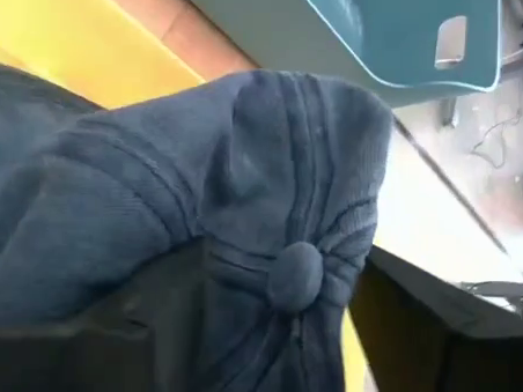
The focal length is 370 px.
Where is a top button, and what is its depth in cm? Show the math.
Position in the image: (294, 270)
Endpoints: (284, 310), (307, 242)
Size in pixels = sqrt((307 - 284)**2 + (310 - 242)**2) = 72 px
Physical size ~ 1.6 cm
Depth = focal length * physical size / size in pixels = 370 * 1.6 / 72 = 8.2 cm
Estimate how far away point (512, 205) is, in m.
3.110
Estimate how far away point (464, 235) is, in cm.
245.5
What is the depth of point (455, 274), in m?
2.265
